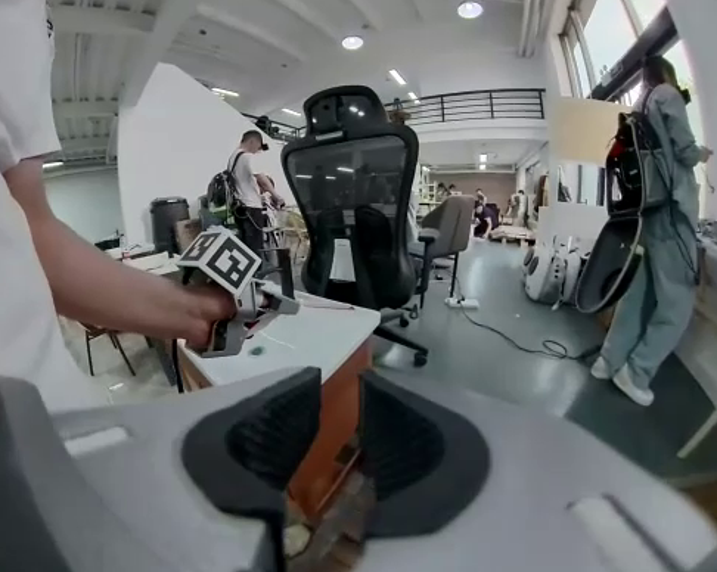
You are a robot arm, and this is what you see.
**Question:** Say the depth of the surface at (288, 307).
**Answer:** 1.1 ft.

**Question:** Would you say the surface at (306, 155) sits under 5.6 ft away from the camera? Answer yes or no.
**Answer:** Yes.

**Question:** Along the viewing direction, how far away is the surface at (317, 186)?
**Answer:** 2.5 ft.

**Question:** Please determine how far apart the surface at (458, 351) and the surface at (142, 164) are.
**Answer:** 13.3 ft.

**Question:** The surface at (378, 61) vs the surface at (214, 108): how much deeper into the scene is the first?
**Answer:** 4.4 ft.

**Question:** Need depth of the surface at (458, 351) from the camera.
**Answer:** 4.0 ft.

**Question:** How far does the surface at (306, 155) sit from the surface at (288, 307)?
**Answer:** 2.0 ft.

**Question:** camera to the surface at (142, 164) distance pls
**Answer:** 6.3 ft.

